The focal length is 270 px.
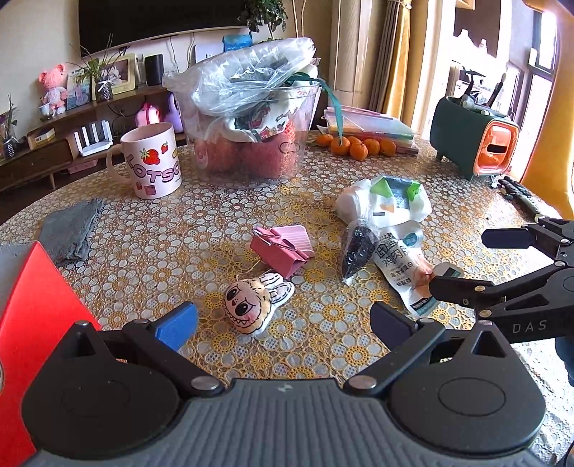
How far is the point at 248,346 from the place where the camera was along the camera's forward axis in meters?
0.20

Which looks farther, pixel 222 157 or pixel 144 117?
pixel 144 117

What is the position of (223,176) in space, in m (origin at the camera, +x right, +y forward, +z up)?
(-0.093, 0.397, 0.097)

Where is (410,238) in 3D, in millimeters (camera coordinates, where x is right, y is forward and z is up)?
(136, 266, 1)

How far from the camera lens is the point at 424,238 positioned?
30.4cm

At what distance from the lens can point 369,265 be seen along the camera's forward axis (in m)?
0.27

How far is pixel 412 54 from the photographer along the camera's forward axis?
47.23 inches

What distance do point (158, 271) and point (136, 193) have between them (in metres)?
0.17

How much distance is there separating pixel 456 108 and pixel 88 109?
175.4 cm

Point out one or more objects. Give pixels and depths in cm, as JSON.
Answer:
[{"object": "table", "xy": [151, 230], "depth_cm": 30.2}]

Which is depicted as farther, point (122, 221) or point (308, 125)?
point (308, 125)

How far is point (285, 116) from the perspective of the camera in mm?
345

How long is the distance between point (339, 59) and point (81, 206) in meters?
1.65

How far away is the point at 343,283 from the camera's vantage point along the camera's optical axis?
24.9cm

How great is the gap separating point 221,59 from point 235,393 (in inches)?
14.59

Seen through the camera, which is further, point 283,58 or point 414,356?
point 283,58

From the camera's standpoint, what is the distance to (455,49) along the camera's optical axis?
3.797ft

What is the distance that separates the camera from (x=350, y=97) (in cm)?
149.5
